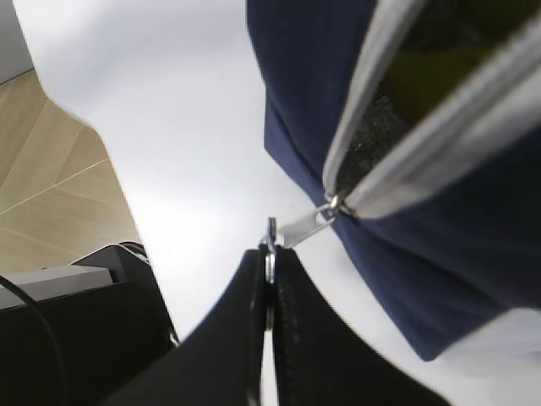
[INFO] line length pixel <96, 166> to pixel <62, 186> (inches): 3.9
[INFO] Euclidean pixel <270, 194>–pixel <238, 281> (inches): 5.6
[INFO] depth to pixel <62, 186> (inches): 42.0
[INFO] pixel <279, 260> to pixel <34, 144> dist (inches): 47.6
[INFO] farther from viewpoint pixel <96, 166> vs pixel <238, 281>: pixel <96, 166>
[INFO] pixel <279, 260>/pixel <270, 194> farther from lens: pixel <270, 194>
